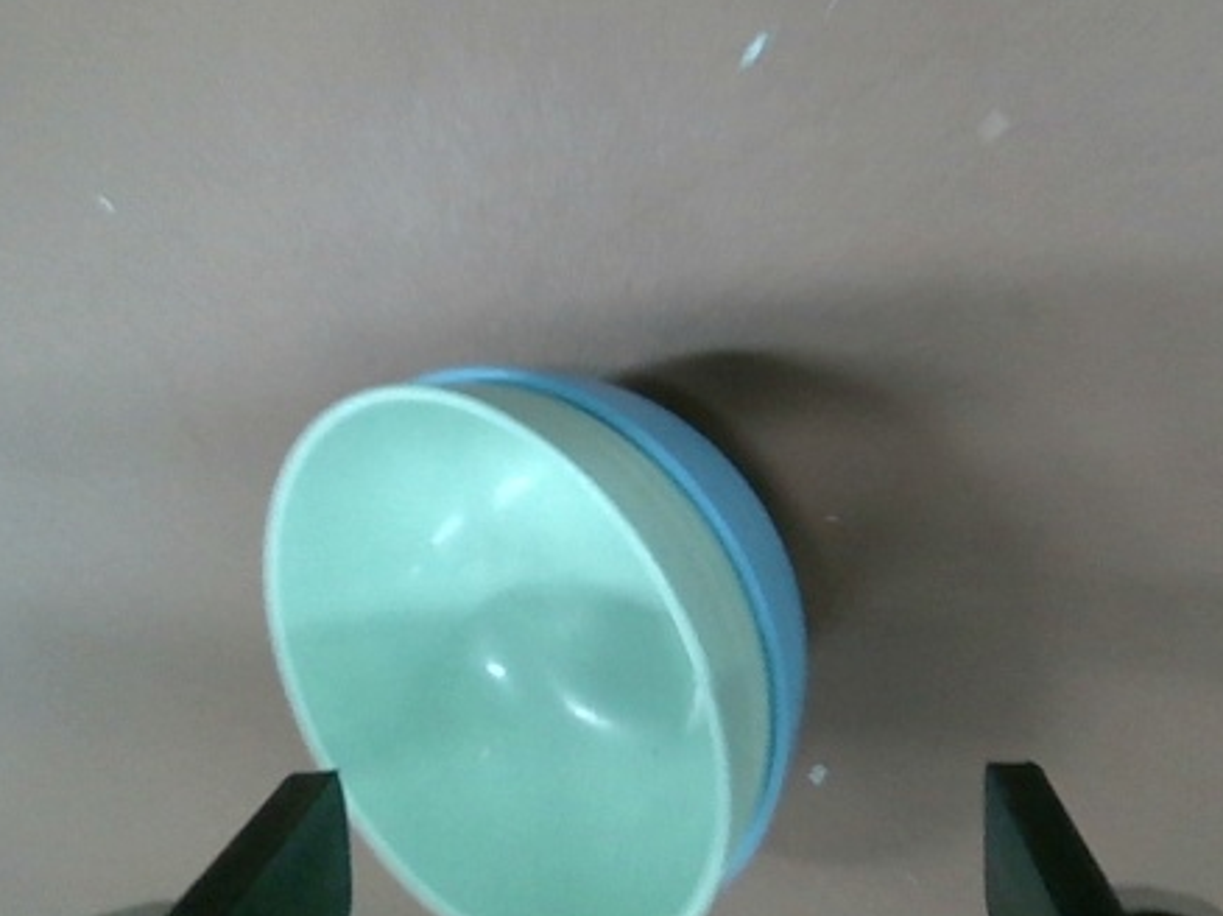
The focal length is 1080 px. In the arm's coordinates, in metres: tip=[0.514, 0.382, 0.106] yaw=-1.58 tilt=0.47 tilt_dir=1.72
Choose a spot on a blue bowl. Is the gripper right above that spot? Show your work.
Blue bowl: at (727, 520)
Going straight down, the gripper lands at: (889, 565)
Offset right in the picture: about -0.020 m
Offset up in the picture: about 0.022 m
Picture right, in the arm's axes = (cos(yaw), sin(yaw)) = (cos(-1.58), sin(-1.58)) = (-0.009, -1.000)
Picture up, in the arm's axes = (-sin(yaw), cos(yaw)) = (1.000, -0.009)
Move = offset right * picture right + offset up * picture up = -0.020 * (-0.009, -1.000) + 0.022 * (1.000, -0.009) = (0.022, 0.020) m
New position = tip + move = (0.514, 0.382) + (0.022, 0.020) = (0.536, 0.402) m
Distance to move = sqrt(0.022^2 + 0.020^2) = 0.030 m
Lined up (within 0.02 m)? 0.030 >= 0.02, so no
